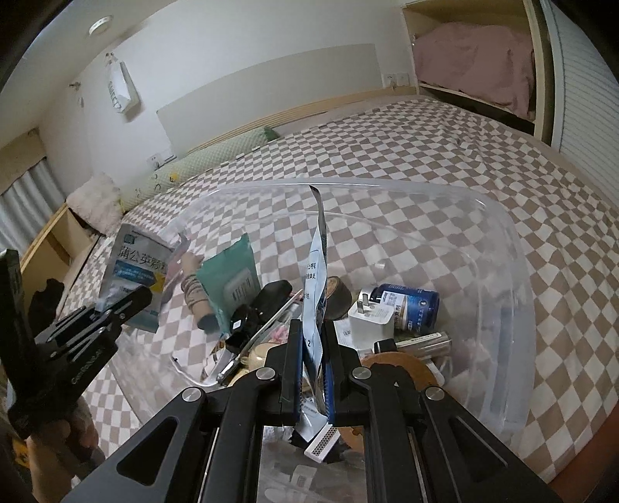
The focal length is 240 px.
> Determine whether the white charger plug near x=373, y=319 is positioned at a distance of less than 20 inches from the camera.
yes
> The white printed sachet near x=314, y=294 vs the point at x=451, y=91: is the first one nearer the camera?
yes
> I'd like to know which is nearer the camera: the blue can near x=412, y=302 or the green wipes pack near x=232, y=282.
the blue can
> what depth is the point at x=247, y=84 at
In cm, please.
approximately 87.2 centimeters
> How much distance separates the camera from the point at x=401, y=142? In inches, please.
approximately 26.5 inches
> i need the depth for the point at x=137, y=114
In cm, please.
approximately 79.1 centimeters
